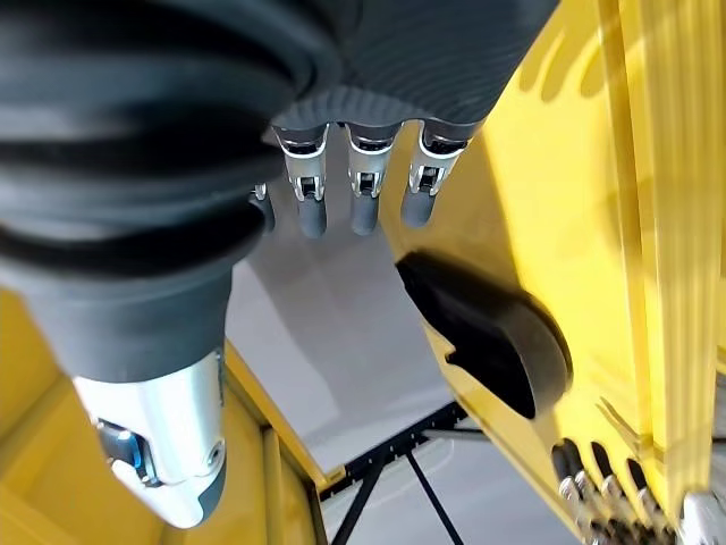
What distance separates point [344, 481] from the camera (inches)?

30.5

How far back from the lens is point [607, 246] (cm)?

22.8

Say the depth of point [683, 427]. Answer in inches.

10.5

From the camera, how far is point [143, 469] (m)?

0.070

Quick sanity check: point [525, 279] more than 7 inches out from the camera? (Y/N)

Y

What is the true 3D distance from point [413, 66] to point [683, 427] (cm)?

34.1

